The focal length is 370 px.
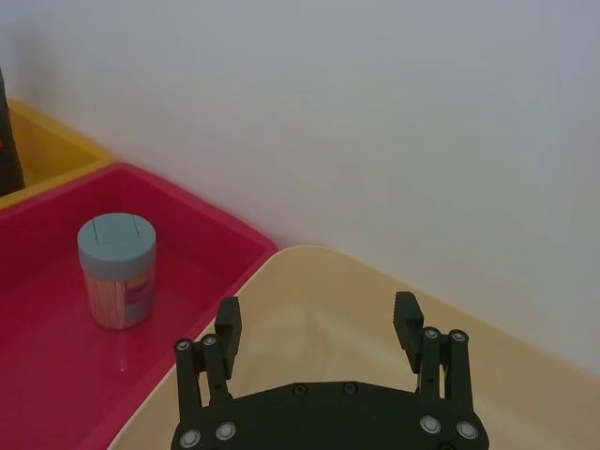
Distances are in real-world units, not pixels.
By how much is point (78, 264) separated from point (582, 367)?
40.1cm

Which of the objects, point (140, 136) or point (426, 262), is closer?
point (426, 262)

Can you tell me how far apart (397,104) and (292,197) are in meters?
0.11

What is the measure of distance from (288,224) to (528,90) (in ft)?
0.65

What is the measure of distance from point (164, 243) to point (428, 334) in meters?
0.27

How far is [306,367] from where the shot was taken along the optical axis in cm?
29.6

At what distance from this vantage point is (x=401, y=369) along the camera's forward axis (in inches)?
12.37

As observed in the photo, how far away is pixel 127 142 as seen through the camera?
1.154 ft

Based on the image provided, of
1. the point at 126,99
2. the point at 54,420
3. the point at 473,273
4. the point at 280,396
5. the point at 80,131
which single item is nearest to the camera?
the point at 280,396

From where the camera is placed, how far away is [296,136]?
0.28 metres

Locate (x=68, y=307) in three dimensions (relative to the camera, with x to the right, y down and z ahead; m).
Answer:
(-0.178, 0.063, 0.279)

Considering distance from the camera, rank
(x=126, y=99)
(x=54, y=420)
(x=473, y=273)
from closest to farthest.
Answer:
1. (x=54, y=420)
2. (x=473, y=273)
3. (x=126, y=99)

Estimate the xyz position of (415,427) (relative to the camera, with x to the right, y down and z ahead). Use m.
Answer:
(0.030, 0.054, 0.097)

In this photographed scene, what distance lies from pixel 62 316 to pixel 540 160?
34.4 cm

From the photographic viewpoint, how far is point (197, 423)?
4.05 inches

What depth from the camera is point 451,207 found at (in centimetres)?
25.8

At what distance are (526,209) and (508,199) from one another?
0.041ft

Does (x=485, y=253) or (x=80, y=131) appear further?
(x=80, y=131)

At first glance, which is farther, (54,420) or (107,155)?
(107,155)

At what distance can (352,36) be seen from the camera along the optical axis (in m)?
0.23

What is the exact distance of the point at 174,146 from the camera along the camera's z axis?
1.089 feet

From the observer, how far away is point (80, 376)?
0.25m

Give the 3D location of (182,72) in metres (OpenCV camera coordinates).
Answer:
(-0.096, -0.123, 0.295)
